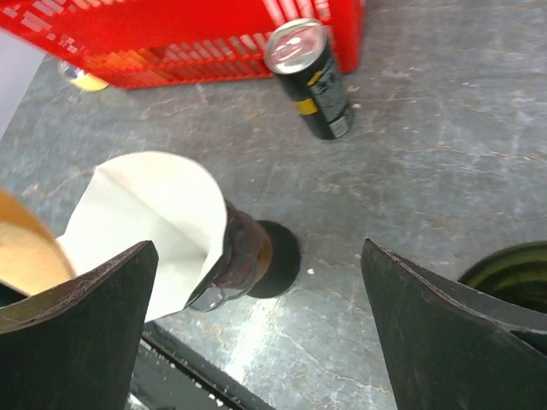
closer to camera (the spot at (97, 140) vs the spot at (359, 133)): the spot at (359, 133)
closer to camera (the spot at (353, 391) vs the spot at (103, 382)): the spot at (103, 382)
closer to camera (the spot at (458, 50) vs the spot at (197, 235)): the spot at (197, 235)
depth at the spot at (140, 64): 0.477 metres
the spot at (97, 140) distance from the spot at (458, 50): 0.521 metres
